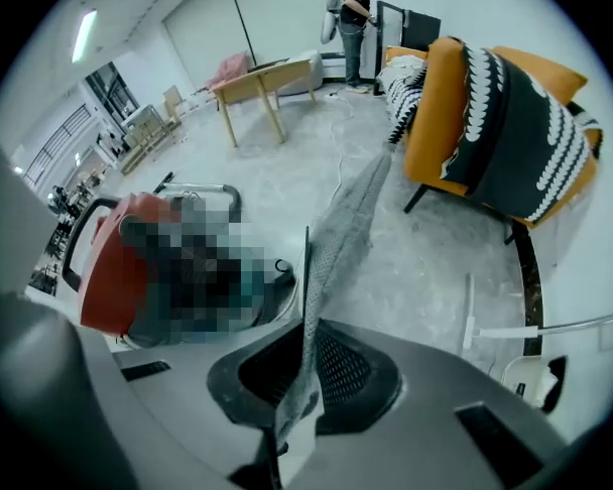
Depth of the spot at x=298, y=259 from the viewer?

0.523 m

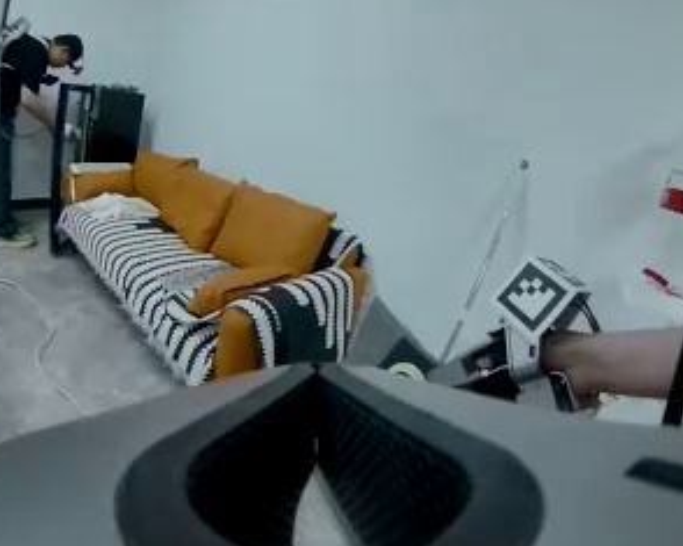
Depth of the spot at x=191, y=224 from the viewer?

1.570 m

